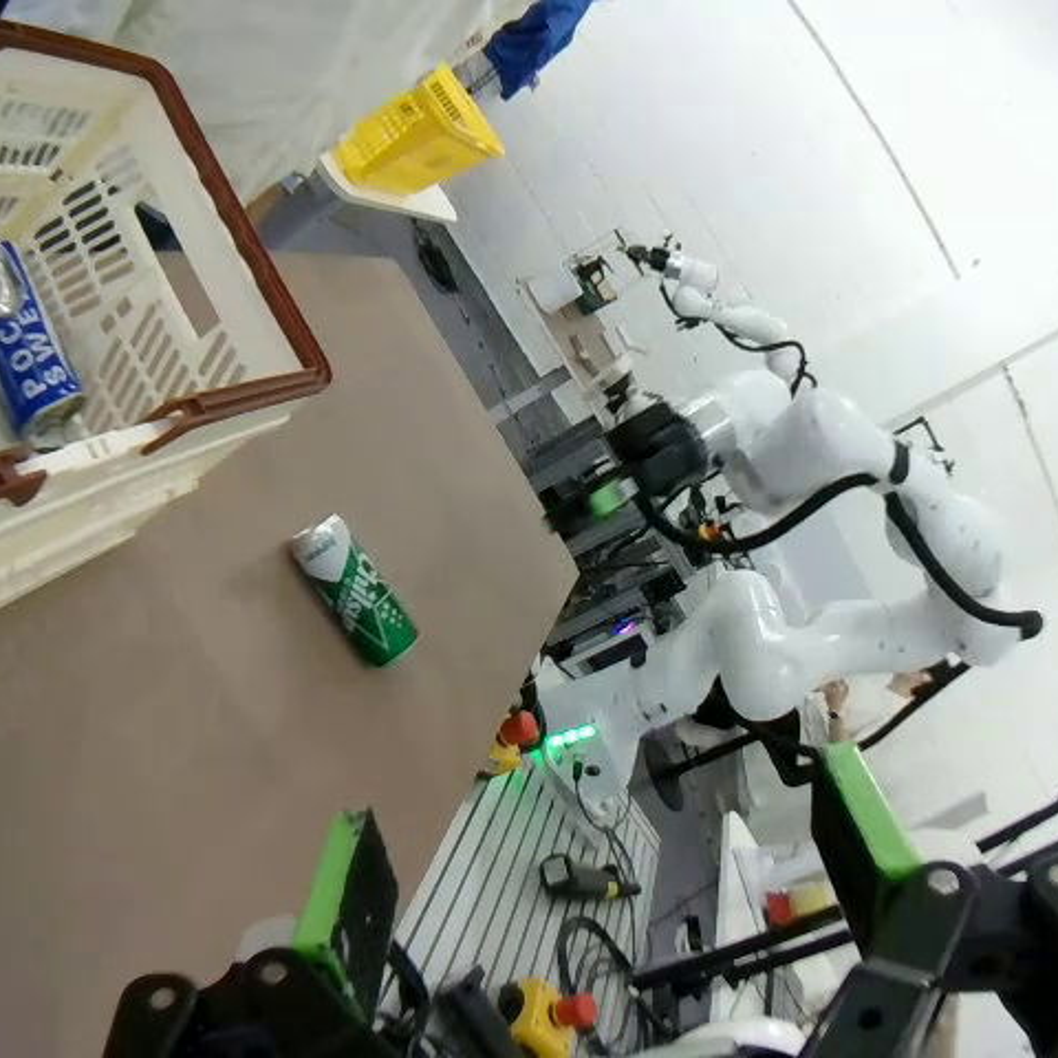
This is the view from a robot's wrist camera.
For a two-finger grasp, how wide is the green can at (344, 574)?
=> approximately 4.9 centimeters
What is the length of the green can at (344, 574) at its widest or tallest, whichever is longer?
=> approximately 13.5 centimeters
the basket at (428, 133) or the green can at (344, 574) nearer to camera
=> the green can
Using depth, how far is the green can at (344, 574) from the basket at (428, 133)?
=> approximately 81.7 centimeters
